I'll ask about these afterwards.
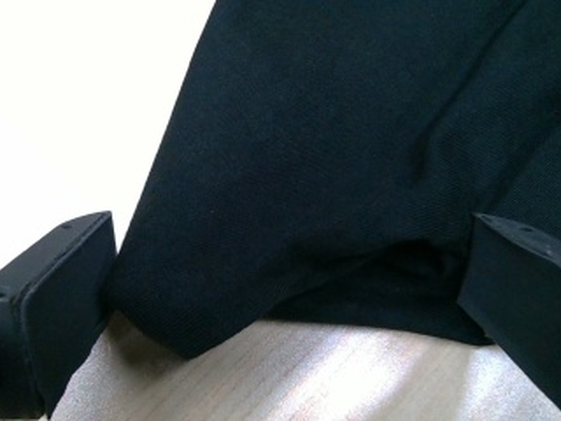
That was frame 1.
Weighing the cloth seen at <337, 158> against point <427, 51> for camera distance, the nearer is the cloth seen at <337, 158>.
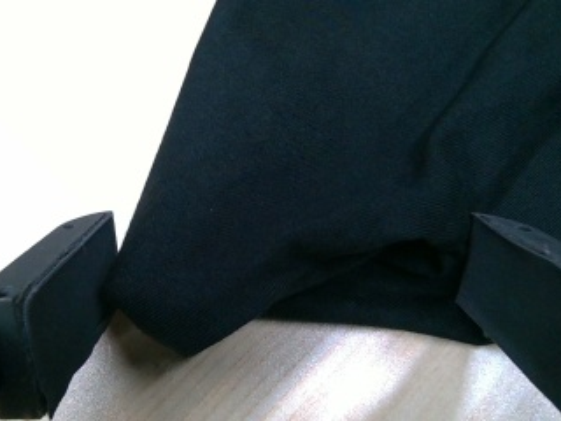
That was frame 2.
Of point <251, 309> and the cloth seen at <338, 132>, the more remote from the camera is the cloth seen at <338, 132>.
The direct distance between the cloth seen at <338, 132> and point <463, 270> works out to 49 millimeters.
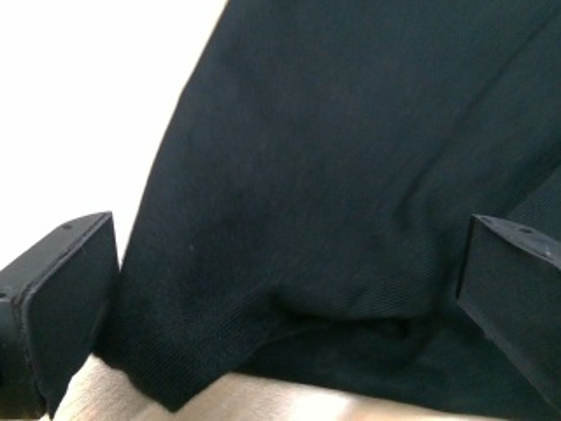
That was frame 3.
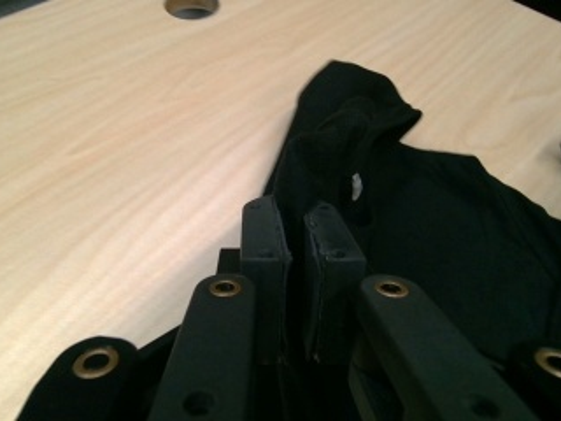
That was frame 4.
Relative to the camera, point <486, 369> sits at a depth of 55 millimeters.
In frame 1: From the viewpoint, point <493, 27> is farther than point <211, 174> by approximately 53 millimeters.
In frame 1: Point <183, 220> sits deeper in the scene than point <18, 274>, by 29 millimeters.
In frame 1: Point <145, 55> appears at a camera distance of 146 millimeters.
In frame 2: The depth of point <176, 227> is 89 millimeters.
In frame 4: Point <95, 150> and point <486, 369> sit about 244 millimeters from each other.
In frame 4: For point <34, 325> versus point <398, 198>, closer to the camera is point <34, 325>.
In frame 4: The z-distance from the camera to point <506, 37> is 357 millimeters.
